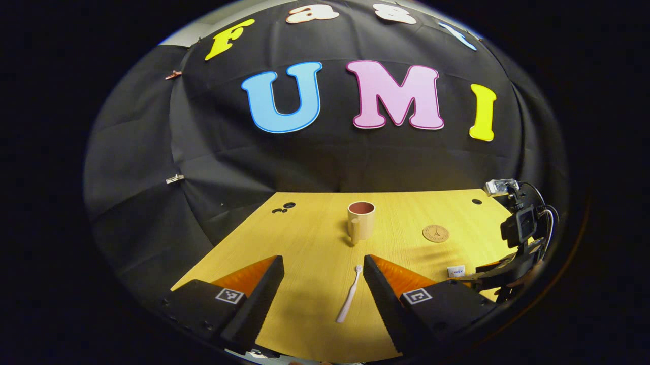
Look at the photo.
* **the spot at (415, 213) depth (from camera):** 50.2 centimeters
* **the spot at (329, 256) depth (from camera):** 37.8 centimeters
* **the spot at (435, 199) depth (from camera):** 56.1 centimeters
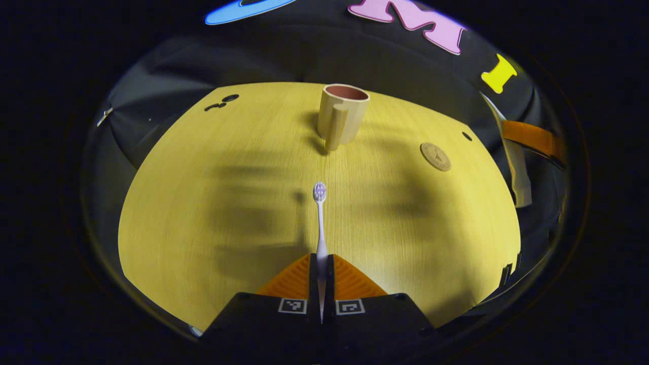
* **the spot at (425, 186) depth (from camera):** 25.2 centimeters
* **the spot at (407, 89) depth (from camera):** 38.5 centimeters
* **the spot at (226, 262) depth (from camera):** 15.3 centimeters
